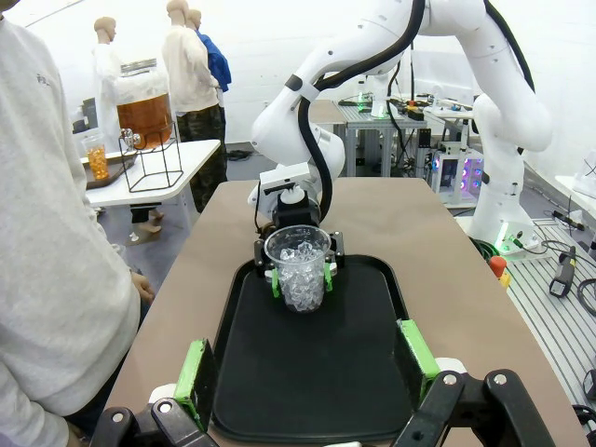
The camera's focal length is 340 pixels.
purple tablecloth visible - no
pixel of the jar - (144,112)
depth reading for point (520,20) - 258.5cm
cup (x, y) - (298,264)
